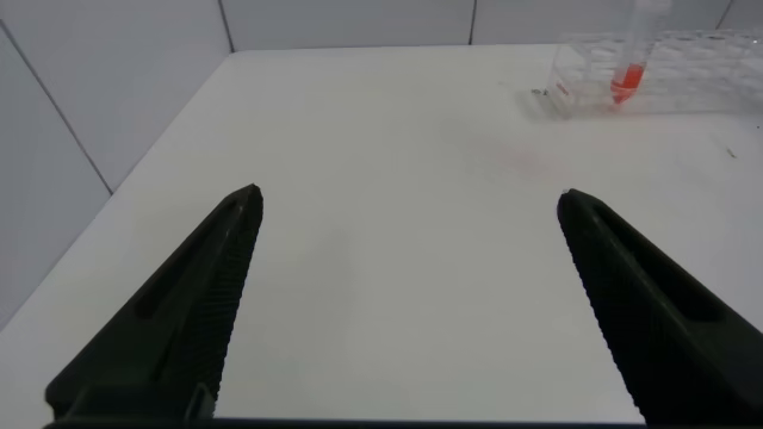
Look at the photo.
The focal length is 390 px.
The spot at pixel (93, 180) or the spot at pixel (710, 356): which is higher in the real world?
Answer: The spot at pixel (710, 356).
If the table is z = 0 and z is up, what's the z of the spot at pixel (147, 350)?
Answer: About 174 millimetres.
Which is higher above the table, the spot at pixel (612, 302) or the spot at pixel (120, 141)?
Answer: The spot at pixel (612, 302).
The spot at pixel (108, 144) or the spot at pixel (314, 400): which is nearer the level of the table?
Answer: The spot at pixel (314, 400).
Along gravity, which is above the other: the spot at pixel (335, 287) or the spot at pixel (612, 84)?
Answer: The spot at pixel (612, 84).
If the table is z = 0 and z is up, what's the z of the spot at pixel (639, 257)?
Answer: About 164 millimetres.
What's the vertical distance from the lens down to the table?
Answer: About 233 millimetres.
